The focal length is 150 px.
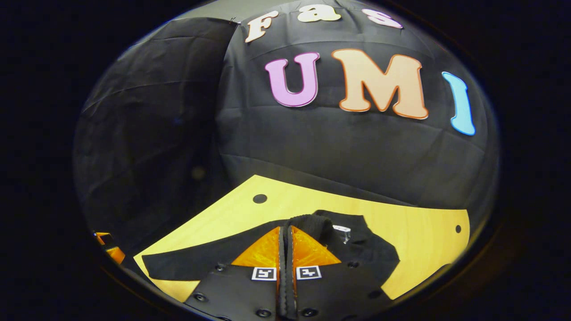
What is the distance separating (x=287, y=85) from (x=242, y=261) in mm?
723

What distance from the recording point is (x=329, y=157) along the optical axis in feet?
1.96

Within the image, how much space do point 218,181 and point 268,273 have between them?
116.7cm

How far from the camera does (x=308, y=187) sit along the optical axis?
0.71m

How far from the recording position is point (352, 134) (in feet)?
1.65

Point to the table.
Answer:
[410, 227]

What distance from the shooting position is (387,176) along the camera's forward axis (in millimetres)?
467

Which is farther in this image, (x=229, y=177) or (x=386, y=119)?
(x=229, y=177)

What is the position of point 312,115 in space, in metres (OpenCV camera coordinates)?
(0.129, -0.284, 0.575)

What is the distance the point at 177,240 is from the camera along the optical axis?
299 millimetres

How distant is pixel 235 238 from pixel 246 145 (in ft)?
2.26

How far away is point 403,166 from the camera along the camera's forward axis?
41.2cm

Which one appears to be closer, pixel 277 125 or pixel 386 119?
pixel 386 119

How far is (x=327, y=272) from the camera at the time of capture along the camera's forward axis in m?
0.06

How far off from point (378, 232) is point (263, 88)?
853mm

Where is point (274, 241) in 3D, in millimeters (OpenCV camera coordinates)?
(-7, 62, 108)

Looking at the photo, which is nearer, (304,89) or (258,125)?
(304,89)

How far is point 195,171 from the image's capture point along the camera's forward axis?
2.931 ft
